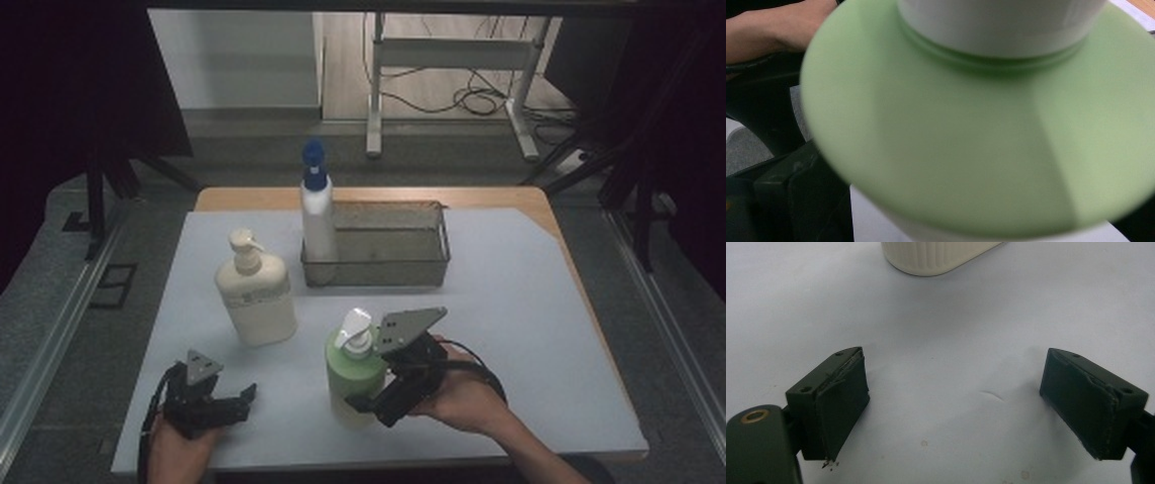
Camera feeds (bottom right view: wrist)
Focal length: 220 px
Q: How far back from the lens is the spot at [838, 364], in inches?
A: 3.0 inches
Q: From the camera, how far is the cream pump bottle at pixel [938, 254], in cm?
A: 12.1 centimetres
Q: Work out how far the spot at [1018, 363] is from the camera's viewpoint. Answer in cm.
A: 11.2 centimetres
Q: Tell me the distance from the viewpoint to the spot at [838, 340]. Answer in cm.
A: 11.5 centimetres
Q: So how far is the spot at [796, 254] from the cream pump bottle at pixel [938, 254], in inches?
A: 3.7 inches
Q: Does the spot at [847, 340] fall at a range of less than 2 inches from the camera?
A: nope
